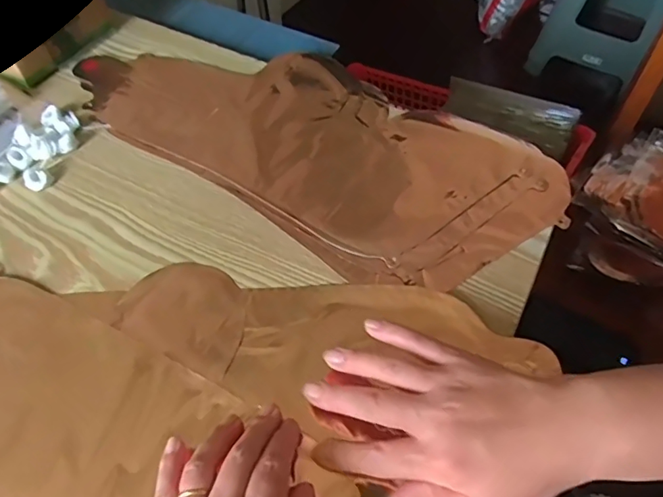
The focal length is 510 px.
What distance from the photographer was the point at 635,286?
2.273ft

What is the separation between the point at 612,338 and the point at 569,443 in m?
0.494

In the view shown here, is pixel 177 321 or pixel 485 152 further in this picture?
pixel 485 152

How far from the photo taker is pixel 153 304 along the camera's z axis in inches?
14.81

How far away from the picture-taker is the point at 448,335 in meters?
0.364

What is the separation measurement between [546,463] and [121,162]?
0.412 meters

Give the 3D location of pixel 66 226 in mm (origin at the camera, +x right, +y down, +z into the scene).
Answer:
(-223, -19, 425)

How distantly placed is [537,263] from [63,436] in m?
0.360

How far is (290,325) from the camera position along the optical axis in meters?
0.370

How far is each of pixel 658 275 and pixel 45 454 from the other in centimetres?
72.9

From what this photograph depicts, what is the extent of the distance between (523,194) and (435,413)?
0.236 metres

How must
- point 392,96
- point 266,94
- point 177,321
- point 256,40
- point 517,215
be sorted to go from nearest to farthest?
point 177,321 < point 517,215 < point 266,94 < point 256,40 < point 392,96

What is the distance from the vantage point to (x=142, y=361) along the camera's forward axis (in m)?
0.354

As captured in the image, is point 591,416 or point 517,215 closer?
point 591,416

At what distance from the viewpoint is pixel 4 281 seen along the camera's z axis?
393mm

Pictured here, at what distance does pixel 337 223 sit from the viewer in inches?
16.48

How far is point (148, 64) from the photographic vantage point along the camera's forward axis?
0.543m

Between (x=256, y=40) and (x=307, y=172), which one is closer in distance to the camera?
(x=307, y=172)

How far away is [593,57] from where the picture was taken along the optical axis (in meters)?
1.693

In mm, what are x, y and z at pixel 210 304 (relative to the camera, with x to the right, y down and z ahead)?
(-91, 42, 378)

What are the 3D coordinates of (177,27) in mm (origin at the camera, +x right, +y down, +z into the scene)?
(-184, -265, 605)

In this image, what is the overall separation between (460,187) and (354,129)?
0.117 metres

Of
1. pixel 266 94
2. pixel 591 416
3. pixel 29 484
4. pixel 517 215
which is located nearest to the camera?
pixel 591 416
